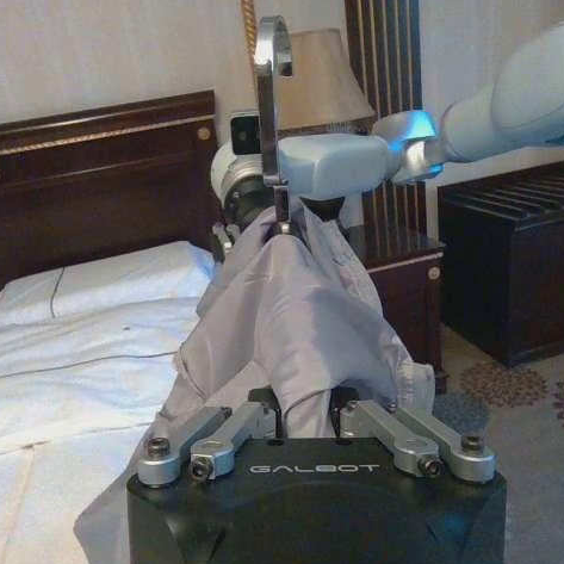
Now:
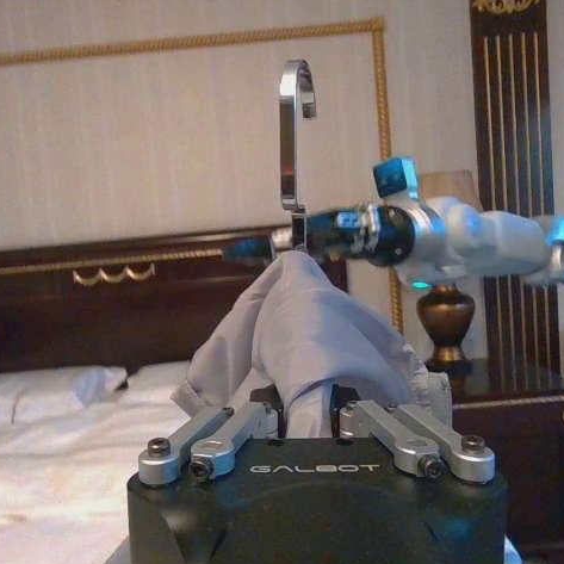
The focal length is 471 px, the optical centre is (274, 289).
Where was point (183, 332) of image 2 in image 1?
[47, 236]
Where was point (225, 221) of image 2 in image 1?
[73, 102]
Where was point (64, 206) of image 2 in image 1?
out of view
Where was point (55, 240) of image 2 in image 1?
out of view
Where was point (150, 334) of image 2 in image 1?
[10, 243]
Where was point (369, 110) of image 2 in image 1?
out of view
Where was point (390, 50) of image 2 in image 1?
out of view
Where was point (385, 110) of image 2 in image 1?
out of view
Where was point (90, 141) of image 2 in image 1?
out of view
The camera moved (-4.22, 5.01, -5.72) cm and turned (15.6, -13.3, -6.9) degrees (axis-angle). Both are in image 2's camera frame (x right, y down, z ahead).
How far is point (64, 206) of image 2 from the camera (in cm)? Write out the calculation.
Match in image 1: out of view, so can't triangulate
Depth ≈ 199.0 cm
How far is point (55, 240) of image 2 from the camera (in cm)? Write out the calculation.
Match in image 1: out of view, so can't triangulate
Depth ≈ 200.1 cm
